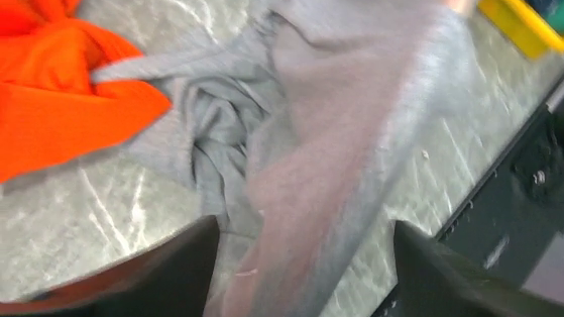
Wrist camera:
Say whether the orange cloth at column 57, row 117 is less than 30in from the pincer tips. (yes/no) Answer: Yes.
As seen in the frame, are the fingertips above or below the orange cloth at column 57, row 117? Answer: Below.
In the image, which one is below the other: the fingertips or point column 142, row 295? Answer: Point column 142, row 295.
